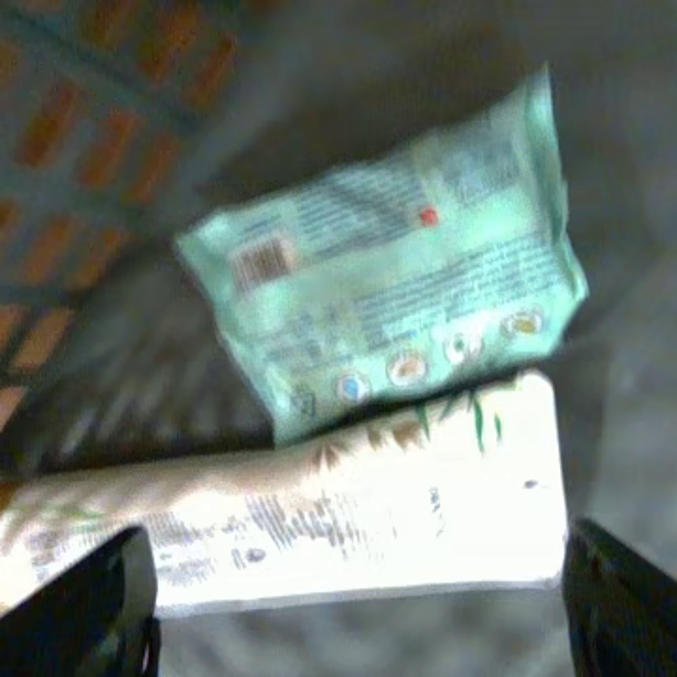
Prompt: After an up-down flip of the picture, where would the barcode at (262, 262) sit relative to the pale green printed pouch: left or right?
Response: left

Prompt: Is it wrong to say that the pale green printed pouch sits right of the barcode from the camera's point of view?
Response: no

